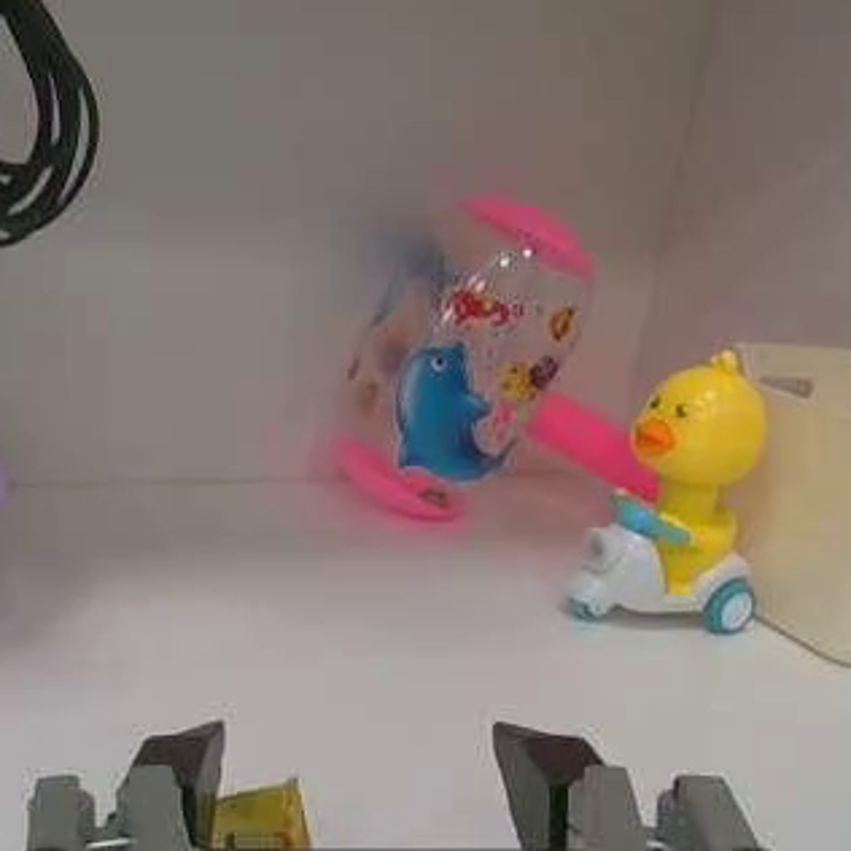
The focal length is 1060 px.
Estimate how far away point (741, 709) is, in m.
0.417
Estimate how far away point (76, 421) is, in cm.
55.6
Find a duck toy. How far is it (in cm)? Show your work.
Location: (666, 556)
Endpoints: (660, 611), (677, 372)
Apparent size = √((677 − 660)² + (611 − 372)²) = 240 px
True size ≈ 10.5 cm
Depth = focal length × true size / apparent size = 1060 × 10.5 / 240 = 46.4 cm
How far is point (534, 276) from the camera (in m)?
0.532
